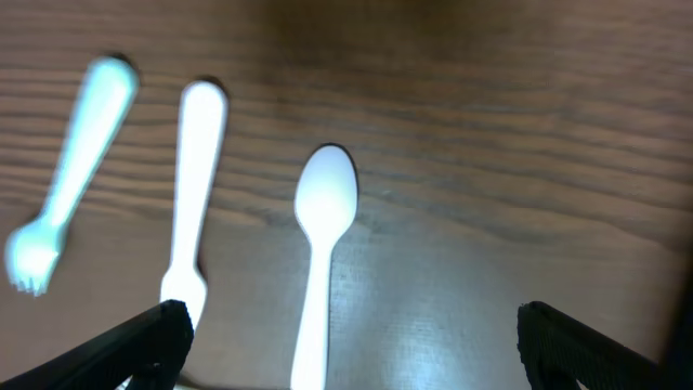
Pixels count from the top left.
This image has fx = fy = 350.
In gripper coordinates, the offset from the fingertips to the white handle located at <109, 82> is 0.131m to the left, 0.044m up and 0.128m forward.
In the gripper's forward direction, the gap from the tips to the white plastic fork located at <35, 244> measures 0.108m.
The lateral move that lines the hand up with the white plastic fork located at <35, 244> is 0.192m to the left.
